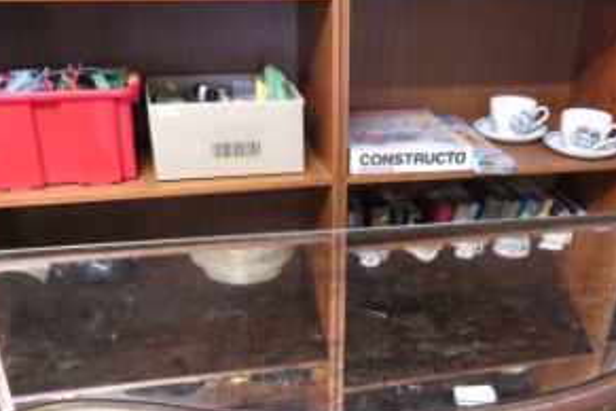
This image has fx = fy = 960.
Give the depth of the cardboard box at (225, 132) relative to the camera. Use metres. Leave out the unit. -> 1.79
I'd like the distance from the camera to the white saucer at (506, 136). Use metres. Leave out the unit. -> 2.08
What's the z-distance of the red plastic crate at (49, 136) from the camera (metres)? Leave out the unit. -> 1.74
Is the spot at pixel (517, 121) nearer to the point the photo was taken from than the spot at pixel (85, 113)? (Y/N) -> N
camera to the spot at pixel (422, 376) distance pls
Use metres. Leave out the unit. -> 1.24
Please tell me the depth of the spot at pixel (250, 367) as seen from the camera. Use metres. Leave out the unit. -> 1.25
In three-dimensional space, how far apart are the cardboard box at (225, 132) and the white saucer at (506, 136) (metres)? Leave out the unit. -> 0.64
